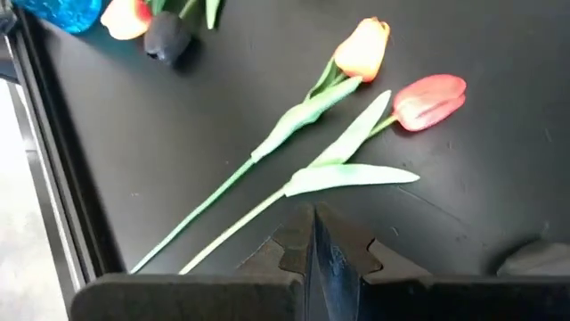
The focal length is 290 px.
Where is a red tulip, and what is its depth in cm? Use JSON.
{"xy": [426, 102], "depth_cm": 19.2}
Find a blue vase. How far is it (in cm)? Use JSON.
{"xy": [72, 13], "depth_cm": 29.3}
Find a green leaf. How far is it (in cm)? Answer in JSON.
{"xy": [304, 114], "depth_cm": 22.2}
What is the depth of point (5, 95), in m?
0.338
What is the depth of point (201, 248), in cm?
24.6
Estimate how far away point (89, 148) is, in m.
0.292
